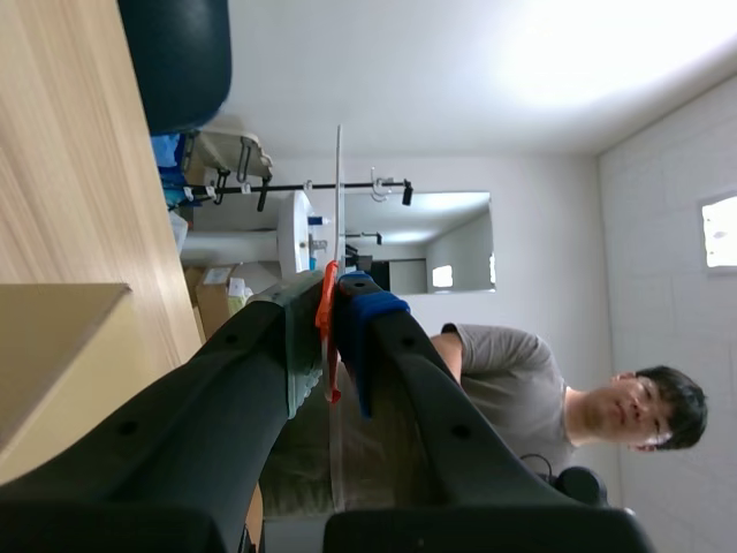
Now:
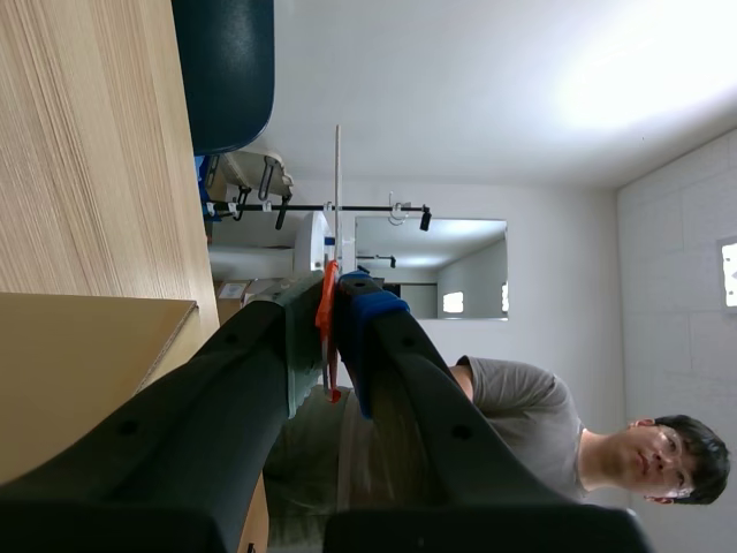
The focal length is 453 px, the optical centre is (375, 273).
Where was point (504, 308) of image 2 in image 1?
[492, 279]
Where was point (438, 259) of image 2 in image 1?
[424, 234]
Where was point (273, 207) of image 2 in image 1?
[253, 189]
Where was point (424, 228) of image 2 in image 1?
[406, 203]
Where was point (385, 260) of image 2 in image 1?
[371, 238]
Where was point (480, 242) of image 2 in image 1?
[465, 215]
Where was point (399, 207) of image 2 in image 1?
[380, 183]
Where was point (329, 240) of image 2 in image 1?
[313, 219]
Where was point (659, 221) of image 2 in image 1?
[641, 185]
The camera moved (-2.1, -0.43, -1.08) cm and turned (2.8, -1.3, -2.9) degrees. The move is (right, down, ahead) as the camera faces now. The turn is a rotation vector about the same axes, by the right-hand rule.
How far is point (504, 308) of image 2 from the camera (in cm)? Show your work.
Match in image 1: (492, 279)
Lens distortion: small
With the camera's turn undone = (492, 279) rotated by (-2.8, 1.3, 2.9) degrees = (502, 307)
Disparity in x = 502 - 504 = -2 px, too small to triangulate
Depth by eye ≈ 245.1 cm
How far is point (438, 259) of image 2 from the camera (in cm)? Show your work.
Match in image 1: (424, 234)
Lens distortion: small
With the camera's turn undone = (424, 234) rotated by (-2.8, 1.3, 2.9) degrees = (436, 259)
Disparity in x = 436 - 438 = -2 px, too small to triangulate
Depth by eye ≈ 286.0 cm
